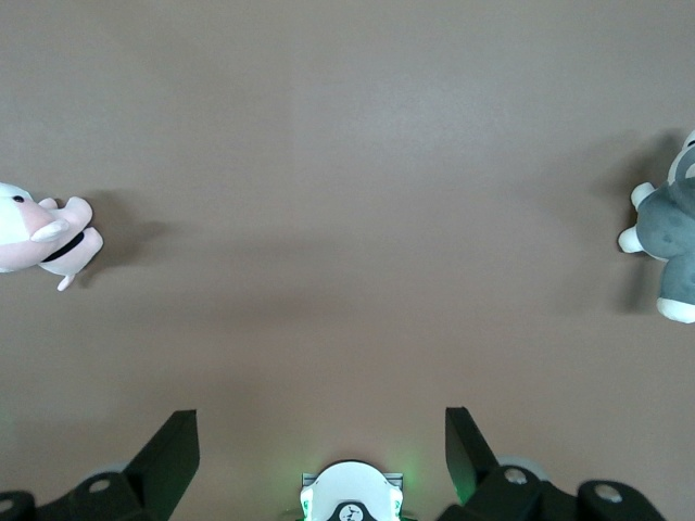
farther from camera: point x=35, y=406 or point x=659, y=115?
=> point x=35, y=406
Quick one: depth of point x=607, y=230? No need to be exact. Say it as you would aloud.
=> sixty-seven centimetres
Depth of point x=245, y=447 minus depth of point x=47, y=257? No need to be exact. Say it as you would aloud.
=> sixteen centimetres
How far is point x=303, y=205 from me, looking through this camera? No need to be exact. Say it as you would aloud.
=> sixty-six centimetres
distance camera point x=640, y=91
No need to be exact. Say it as you would aloud.
=> sixty-three centimetres
